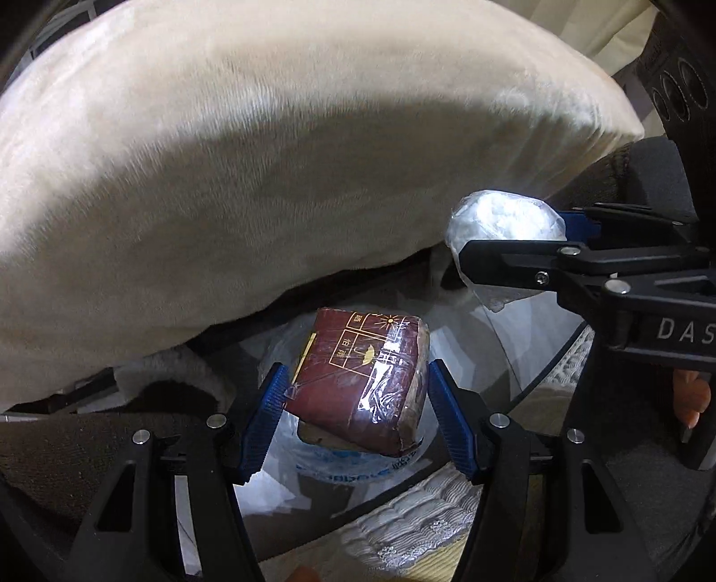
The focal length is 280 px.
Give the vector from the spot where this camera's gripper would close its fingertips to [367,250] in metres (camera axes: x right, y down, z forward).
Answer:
(0.006, -0.070, 0.067)

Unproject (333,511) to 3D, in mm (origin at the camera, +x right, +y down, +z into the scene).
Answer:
(-48, 379, 388)

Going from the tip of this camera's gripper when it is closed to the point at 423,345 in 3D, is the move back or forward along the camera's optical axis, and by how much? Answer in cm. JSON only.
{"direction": "back", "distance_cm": 2.1}

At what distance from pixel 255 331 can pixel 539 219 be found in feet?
1.35

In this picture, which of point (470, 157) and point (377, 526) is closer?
point (470, 157)

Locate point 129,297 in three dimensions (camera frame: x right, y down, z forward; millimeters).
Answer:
(-107, -1, 96)

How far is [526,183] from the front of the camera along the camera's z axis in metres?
0.20

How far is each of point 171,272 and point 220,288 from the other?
39mm

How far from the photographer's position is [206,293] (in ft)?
0.44

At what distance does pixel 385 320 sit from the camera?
0.372ft

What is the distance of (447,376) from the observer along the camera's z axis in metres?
0.10

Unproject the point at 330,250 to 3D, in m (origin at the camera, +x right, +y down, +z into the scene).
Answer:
(-0.018, -0.031, 0.172)

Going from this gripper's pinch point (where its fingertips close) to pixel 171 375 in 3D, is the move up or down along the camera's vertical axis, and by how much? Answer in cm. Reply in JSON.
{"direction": "down", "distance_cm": 5.3}

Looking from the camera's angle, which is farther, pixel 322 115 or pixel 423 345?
pixel 423 345

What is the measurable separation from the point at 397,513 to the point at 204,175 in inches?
15.33

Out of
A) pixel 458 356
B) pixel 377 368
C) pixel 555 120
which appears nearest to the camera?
pixel 377 368

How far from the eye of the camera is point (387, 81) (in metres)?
0.08

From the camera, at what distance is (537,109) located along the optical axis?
11.2 cm

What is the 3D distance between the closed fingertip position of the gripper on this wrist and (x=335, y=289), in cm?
36.0

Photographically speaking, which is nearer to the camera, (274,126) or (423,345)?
(274,126)

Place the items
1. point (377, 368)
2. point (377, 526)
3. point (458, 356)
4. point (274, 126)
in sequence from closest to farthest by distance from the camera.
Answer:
point (274, 126)
point (377, 368)
point (377, 526)
point (458, 356)

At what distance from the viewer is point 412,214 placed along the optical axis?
175 mm

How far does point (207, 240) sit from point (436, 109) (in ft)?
0.36

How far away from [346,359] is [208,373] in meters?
0.29

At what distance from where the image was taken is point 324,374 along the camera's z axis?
0.10 meters

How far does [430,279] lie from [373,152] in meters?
0.37

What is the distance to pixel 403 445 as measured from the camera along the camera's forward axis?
0.09 metres
